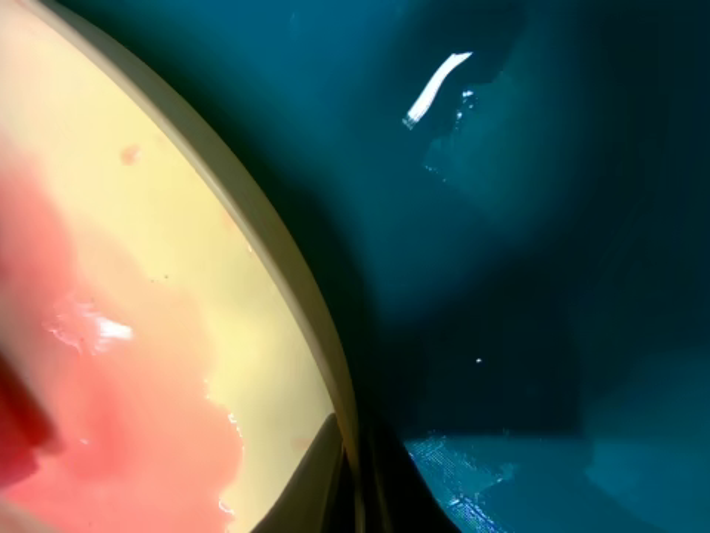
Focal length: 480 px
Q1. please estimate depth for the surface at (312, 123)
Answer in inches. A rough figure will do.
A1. The camera's distance to the surface at (312, 123) comes out to 3 in.

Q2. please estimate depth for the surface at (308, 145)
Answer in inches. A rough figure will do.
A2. The camera's distance to the surface at (308, 145) comes out to 3 in.

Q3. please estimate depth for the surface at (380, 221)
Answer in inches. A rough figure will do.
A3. The camera's distance to the surface at (380, 221) comes out to 3 in.

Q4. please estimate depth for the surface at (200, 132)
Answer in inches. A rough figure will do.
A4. The camera's distance to the surface at (200, 132) comes out to 3 in.

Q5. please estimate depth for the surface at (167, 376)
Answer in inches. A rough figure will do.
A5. The camera's distance to the surface at (167, 376) comes out to 4 in.

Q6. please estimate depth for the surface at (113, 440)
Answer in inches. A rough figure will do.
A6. The camera's distance to the surface at (113, 440) comes out to 5 in.

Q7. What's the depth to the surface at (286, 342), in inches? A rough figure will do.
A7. The image puts the surface at (286, 342) at a depth of 4 in.

